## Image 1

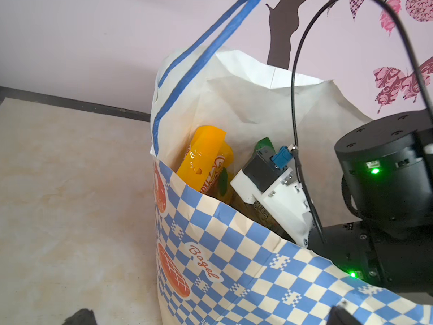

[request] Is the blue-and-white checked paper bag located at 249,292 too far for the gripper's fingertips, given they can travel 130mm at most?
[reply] no
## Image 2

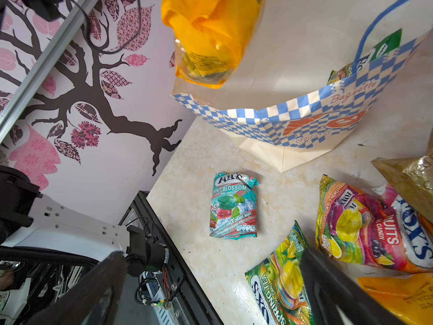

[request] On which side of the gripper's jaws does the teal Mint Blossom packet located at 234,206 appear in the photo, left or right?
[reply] right
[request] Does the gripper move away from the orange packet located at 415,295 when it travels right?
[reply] no
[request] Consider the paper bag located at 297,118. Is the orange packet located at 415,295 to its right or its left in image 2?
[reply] right
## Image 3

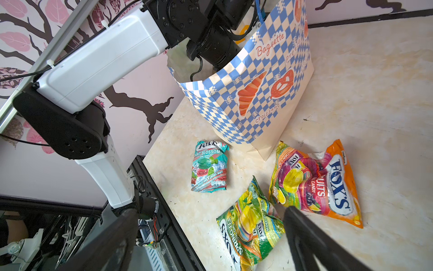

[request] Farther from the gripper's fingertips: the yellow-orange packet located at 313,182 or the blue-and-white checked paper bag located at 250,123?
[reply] the yellow-orange packet
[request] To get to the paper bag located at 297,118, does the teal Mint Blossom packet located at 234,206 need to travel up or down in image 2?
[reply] up
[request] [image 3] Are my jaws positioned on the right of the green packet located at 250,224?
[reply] no
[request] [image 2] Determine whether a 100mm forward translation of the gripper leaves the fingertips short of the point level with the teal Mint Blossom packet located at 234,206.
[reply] yes
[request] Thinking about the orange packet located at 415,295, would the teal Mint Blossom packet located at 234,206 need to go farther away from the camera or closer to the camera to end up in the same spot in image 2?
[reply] closer
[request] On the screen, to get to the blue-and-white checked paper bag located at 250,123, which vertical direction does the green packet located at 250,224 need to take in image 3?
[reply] up
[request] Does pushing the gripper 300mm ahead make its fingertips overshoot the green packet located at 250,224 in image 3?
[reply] yes
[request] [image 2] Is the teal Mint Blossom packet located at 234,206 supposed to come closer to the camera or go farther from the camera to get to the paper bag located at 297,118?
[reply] closer
